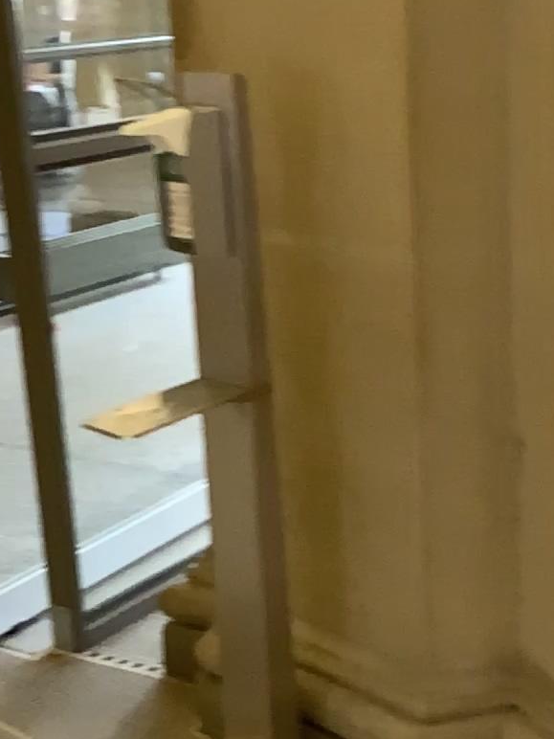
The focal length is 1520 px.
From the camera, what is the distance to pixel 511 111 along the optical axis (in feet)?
8.01

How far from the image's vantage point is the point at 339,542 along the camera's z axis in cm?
279

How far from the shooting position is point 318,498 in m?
2.82

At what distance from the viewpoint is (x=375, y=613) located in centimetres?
272

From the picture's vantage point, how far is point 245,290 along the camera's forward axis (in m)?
2.62

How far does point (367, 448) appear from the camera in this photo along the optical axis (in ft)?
8.70
